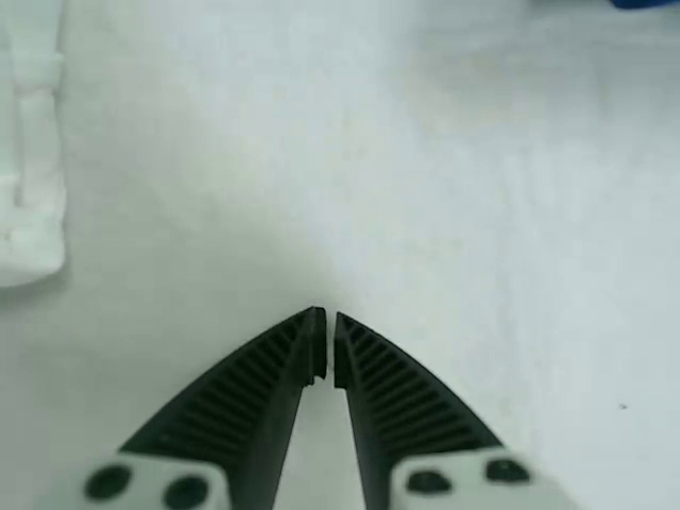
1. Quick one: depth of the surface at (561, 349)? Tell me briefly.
The depth of the surface at (561, 349) is 12.2 centimeters.
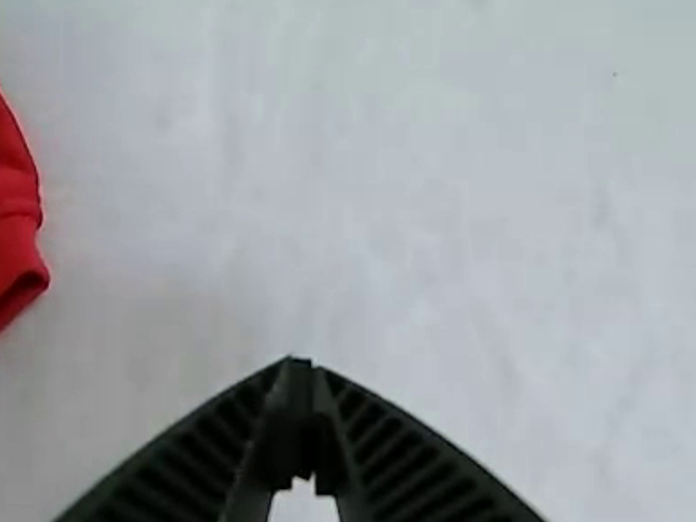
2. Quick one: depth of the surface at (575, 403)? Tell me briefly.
The depth of the surface at (575, 403) is 16.6 centimeters.
